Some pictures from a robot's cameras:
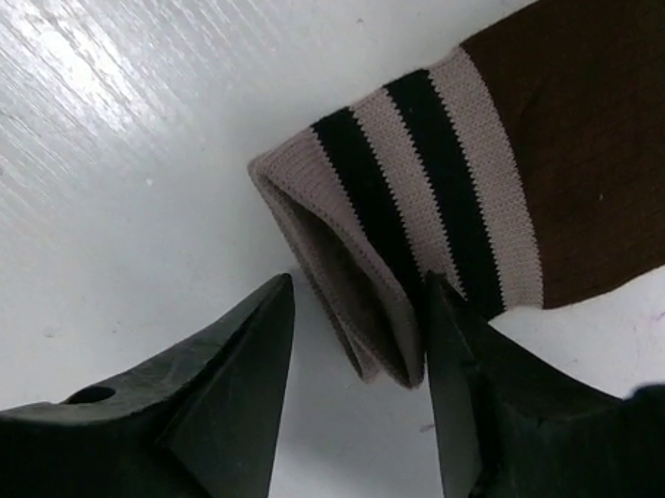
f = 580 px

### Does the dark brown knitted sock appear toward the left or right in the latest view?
right

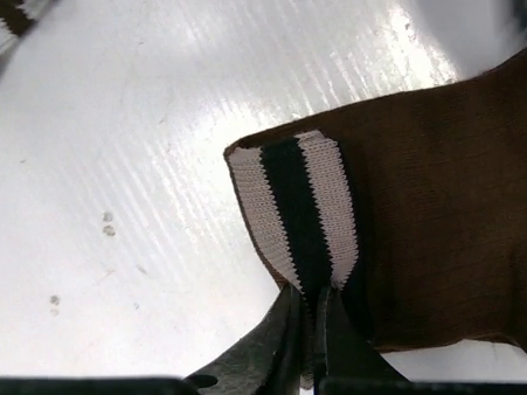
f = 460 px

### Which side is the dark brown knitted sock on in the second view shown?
right

